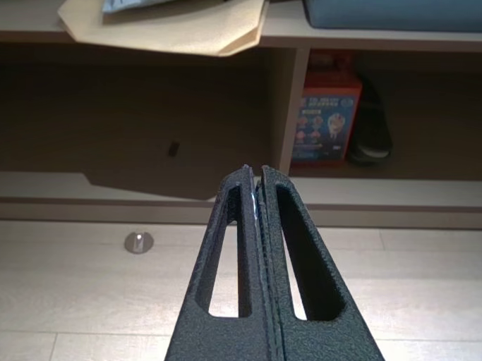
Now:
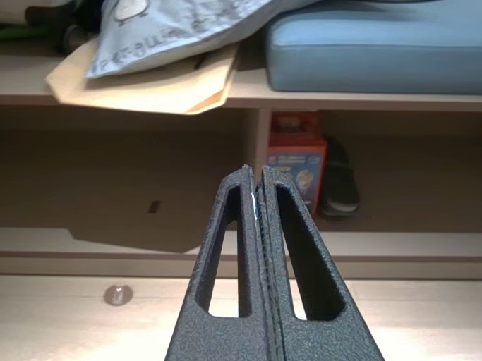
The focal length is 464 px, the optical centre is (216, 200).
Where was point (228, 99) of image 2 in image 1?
[262, 37]
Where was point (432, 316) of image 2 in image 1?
[461, 268]
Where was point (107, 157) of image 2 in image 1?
[121, 94]
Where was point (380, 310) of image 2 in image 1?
[408, 261]
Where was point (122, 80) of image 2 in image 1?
[143, 14]
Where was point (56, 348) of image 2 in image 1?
[78, 298]
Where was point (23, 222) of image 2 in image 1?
[37, 166]
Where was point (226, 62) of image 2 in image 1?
out of view
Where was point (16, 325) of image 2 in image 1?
[36, 273]
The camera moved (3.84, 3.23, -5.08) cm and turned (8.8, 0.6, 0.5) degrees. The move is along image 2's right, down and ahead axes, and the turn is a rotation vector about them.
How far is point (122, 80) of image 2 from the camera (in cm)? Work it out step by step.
In image 1: (143, 14)
Lens distortion: small
Without the rotation = (143, 14) rotated by (-8.8, -0.6, -0.5) degrees = (140, 93)
Shift in x = 140 - 122 = 18 px
Pixels from centre = 140 - 216 = -76 px
Depth = (focal length * move right - pixels from centre * move ahead) / shift = (464 * 3.84 - (-76) * (-5.08)) / 18 = (1781.76 - 386.08) / 18 = 1395.68 / 18 = 77.5 cm
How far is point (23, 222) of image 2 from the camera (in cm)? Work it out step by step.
In image 1: (37, 166)
Lens distortion: small
Without the rotation = (37, 166) rotated by (-8.8, -0.6, -0.5) degrees = (31, 239)
Shift in y = 239 - 222 = 17 px
Pixels from centre = 239 - 200 = 39 px
Depth = (focal length * move down - pixels from centre * move ahead) / shift = (464 * 3.23 - 39 * (-5.08)) / 17 = (1498.72 - (-198.12)) / 17 = 1696.84 / 17 = 99.8 cm
